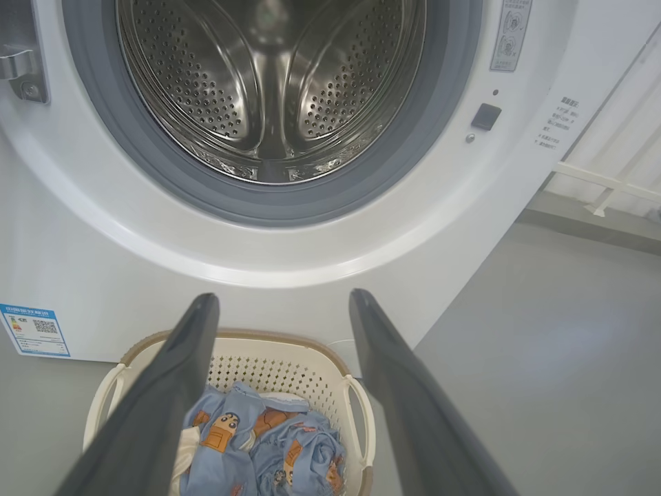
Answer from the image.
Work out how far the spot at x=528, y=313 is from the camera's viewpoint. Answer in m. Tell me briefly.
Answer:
0.940 m from the camera.
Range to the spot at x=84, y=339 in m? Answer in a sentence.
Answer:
I'd say 0.417 m.
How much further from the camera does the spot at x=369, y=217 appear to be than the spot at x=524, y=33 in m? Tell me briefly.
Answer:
Approximately 0.103 m.
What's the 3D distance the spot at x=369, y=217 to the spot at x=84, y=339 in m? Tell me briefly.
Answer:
Looks like 0.401 m.
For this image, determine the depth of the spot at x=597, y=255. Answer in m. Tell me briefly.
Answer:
Looks like 1.359 m.
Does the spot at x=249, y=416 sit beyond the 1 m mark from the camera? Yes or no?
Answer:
no
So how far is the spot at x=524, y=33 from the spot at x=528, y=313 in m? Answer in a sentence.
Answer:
I get 0.816 m.
